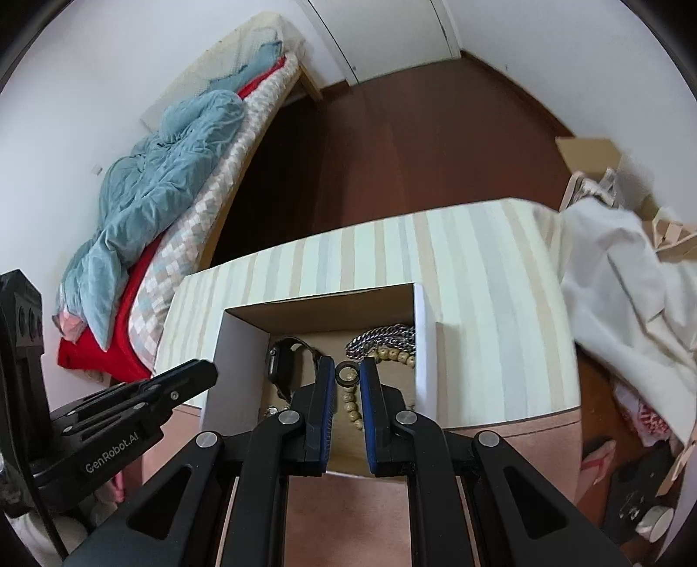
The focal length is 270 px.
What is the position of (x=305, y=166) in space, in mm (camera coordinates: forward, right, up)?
(1264, -213, 669)

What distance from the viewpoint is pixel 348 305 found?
198 millimetres

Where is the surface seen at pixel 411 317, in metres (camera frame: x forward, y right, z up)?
(0.209, 0.051, -0.017)

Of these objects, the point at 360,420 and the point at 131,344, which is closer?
the point at 360,420

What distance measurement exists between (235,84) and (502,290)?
1979 mm

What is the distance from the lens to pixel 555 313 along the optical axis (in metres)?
0.17

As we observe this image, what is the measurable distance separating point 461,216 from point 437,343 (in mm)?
135

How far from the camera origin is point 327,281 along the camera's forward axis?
288 mm

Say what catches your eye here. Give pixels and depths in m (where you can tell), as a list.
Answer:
- black watch (285,362): 0.243 m
- open white cardboard box (235,349): 0.238 m
- dark ring (347,374)

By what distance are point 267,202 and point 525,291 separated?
1.28 meters

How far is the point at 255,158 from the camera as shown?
1.62 m

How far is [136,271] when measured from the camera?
1.569ft

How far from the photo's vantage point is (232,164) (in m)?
0.70

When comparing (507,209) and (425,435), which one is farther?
(507,209)

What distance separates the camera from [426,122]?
105.4 centimetres

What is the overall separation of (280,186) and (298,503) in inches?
53.39

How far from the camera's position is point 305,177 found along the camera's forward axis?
1.21 m

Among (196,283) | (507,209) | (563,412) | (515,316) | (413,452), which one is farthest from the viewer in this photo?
(196,283)
